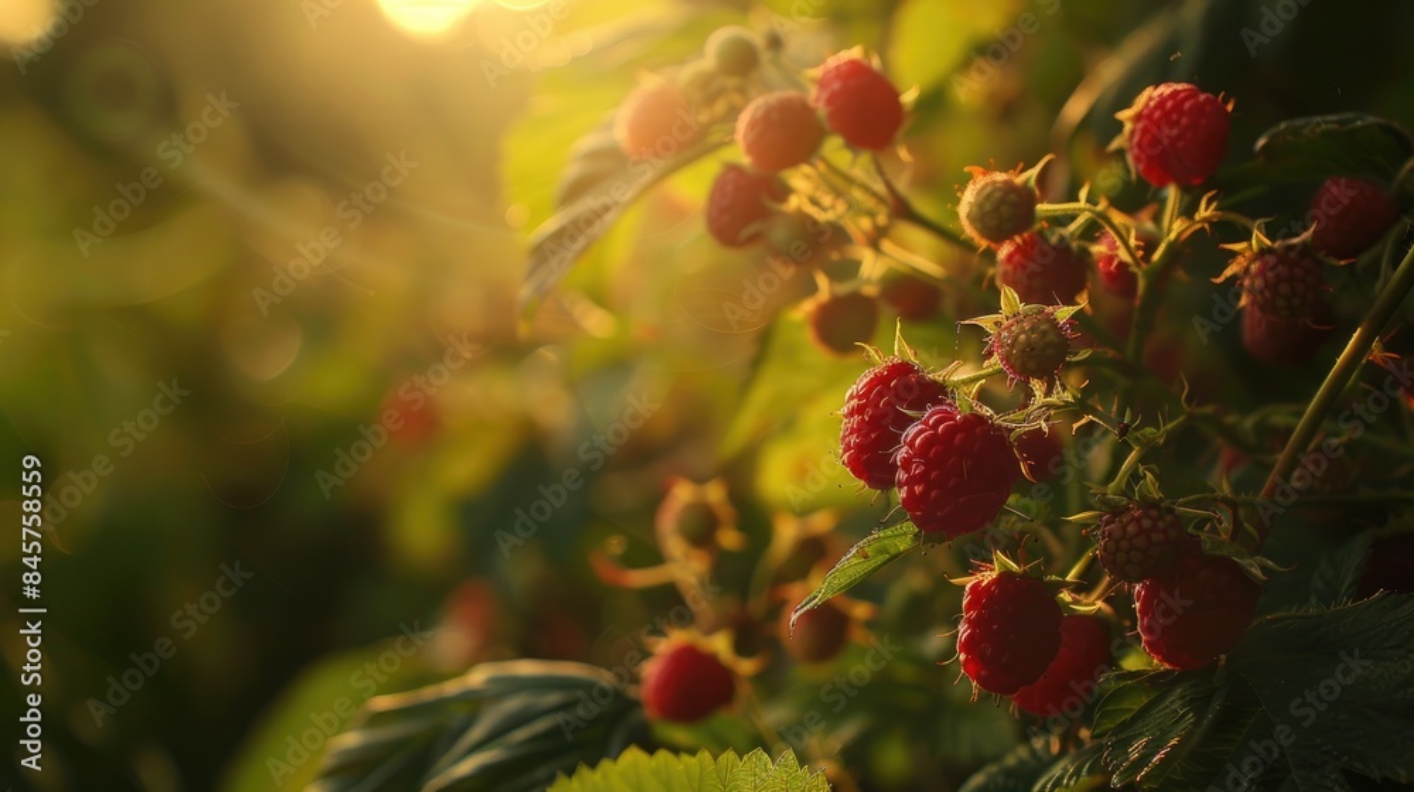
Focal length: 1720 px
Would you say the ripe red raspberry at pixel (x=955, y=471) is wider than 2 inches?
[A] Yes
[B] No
B

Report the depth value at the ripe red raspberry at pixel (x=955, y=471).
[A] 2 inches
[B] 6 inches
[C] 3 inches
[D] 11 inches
D

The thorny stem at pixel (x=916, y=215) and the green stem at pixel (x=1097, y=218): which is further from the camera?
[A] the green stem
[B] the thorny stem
B

